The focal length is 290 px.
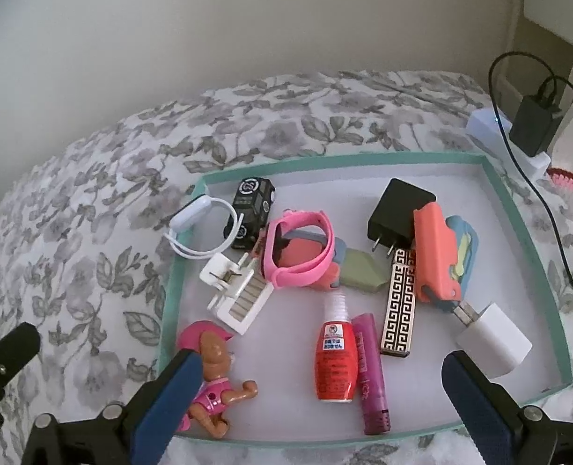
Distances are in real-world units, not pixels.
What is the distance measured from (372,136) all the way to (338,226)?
0.142m

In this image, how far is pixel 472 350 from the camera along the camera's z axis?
146 mm

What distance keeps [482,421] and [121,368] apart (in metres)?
0.264

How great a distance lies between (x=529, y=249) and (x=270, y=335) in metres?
0.222

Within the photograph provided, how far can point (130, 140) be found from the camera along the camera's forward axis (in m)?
0.443

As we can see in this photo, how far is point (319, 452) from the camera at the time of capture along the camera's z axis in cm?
14.6

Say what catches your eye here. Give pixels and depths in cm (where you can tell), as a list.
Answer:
- red bottle (335, 360): 16.2 cm
- teal-rimmed tray (521, 229): 18.6 cm
- purple tube (373, 379): 15.5 cm
- pink wristband (300, 256)

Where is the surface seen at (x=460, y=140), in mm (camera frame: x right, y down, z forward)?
(208, -121, 296)

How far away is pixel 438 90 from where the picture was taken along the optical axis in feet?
1.231

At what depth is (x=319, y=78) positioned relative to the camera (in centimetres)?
43.4

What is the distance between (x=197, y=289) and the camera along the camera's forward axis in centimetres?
23.5

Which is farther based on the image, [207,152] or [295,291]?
[207,152]

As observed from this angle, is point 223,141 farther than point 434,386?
Yes

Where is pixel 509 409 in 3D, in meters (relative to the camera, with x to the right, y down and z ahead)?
(0.062, 0.049, 0.052)

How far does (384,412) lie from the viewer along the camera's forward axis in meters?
0.140

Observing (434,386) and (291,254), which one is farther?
(291,254)

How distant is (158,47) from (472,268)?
61.3cm

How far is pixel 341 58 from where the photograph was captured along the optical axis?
46.0 cm
